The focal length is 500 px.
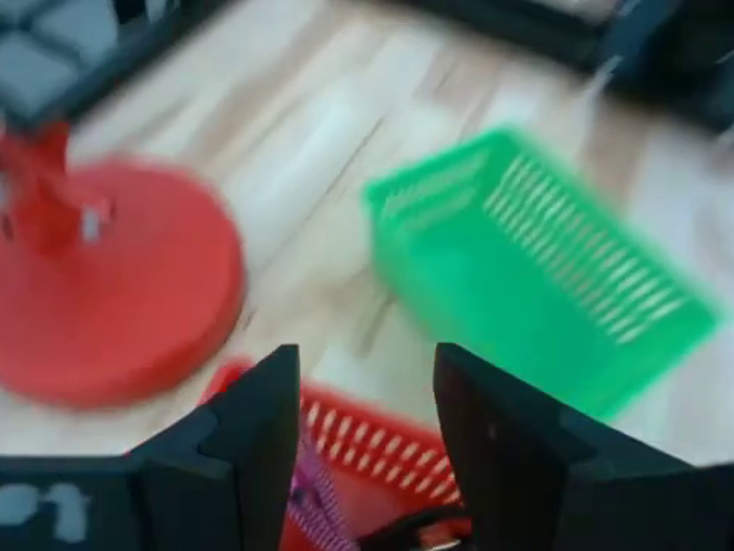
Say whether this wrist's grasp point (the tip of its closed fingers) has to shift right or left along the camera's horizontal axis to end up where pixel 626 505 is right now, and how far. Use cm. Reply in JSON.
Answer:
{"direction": "right", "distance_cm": 2.4}

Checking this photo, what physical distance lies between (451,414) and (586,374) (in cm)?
21.4

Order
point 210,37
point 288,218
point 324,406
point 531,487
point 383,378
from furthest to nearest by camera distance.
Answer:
point 210,37 → point 288,218 → point 383,378 → point 324,406 → point 531,487

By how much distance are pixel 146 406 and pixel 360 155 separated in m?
0.216

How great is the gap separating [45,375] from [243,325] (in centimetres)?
9.7

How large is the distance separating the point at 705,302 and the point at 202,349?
0.799 ft

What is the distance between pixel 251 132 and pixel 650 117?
326 millimetres

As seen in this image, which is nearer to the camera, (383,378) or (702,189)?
(383,378)

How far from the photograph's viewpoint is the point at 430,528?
20.6 centimetres

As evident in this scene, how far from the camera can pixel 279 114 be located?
0.363m

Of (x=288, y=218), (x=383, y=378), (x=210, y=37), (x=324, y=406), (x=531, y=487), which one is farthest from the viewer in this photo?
(x=210, y=37)

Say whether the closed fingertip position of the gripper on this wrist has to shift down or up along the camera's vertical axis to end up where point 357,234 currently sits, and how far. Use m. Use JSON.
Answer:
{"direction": "up", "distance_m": 0.046}

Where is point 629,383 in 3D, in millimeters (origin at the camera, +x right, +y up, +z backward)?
(123, -51, -241)

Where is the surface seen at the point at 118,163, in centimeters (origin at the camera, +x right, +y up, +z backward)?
(-14.6, 6.6, -28.0)

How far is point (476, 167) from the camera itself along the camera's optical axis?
1.008 feet

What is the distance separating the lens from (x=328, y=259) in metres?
0.298

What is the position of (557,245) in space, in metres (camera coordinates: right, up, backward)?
(0.113, 0.018, -0.305)

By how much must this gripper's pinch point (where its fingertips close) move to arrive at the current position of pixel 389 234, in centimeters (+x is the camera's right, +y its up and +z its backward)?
(0.9, 4.1, -14.4)

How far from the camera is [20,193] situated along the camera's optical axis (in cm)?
19.6

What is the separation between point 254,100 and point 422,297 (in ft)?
0.701

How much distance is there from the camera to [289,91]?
37.9 cm

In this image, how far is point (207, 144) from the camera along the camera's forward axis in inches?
13.18

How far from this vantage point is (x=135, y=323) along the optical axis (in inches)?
9.01

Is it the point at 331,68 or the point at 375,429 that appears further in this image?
the point at 331,68

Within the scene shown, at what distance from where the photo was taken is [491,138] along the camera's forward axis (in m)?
0.297

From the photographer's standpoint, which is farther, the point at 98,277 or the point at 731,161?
the point at 731,161

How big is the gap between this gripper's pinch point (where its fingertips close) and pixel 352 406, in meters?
0.092
